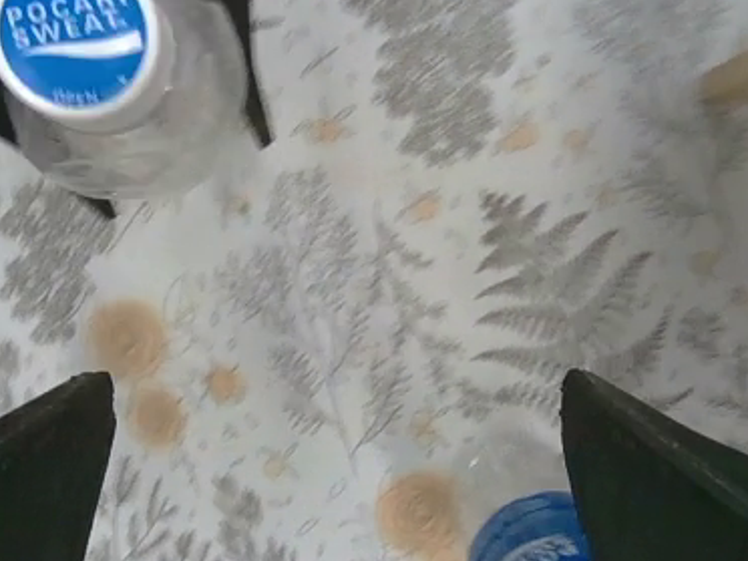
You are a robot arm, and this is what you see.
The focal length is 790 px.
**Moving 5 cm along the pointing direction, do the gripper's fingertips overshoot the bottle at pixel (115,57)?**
yes

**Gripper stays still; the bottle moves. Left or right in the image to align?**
right

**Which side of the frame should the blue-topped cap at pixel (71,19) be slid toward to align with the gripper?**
right

